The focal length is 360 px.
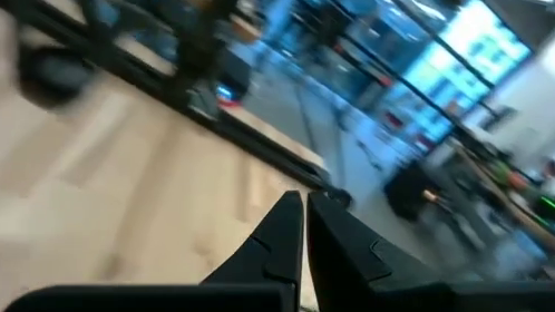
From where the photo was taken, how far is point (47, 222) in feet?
1.142

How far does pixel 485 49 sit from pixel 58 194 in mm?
5050

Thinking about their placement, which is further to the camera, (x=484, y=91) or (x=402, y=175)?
(x=484, y=91)

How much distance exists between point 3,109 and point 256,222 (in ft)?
1.167

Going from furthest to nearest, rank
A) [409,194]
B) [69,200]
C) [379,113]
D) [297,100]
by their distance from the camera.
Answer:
[379,113] > [297,100] > [409,194] > [69,200]

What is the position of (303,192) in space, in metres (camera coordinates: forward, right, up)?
(0.725, 0.052, -0.071)

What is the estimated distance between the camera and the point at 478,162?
341.3 centimetres

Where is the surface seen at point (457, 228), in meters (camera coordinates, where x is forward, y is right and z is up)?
(3.346, 1.656, -0.670)

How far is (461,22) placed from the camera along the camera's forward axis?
14.015 feet

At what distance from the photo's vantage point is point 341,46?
4317mm

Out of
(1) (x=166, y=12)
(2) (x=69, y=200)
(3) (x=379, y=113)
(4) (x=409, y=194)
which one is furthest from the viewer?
(3) (x=379, y=113)

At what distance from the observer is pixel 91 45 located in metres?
0.597

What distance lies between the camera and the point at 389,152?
448.8 centimetres

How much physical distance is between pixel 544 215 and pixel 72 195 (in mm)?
3432

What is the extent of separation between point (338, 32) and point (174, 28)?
13.866 feet

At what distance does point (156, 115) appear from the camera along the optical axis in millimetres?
608

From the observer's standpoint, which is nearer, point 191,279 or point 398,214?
point 191,279

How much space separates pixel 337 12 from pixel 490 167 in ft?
7.641

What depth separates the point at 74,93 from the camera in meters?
0.297

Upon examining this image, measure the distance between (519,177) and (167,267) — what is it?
3.381 m

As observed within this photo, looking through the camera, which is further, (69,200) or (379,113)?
(379,113)

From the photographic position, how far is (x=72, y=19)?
2.059 ft

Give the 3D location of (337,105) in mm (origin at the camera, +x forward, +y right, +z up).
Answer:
(4635, 760, 650)
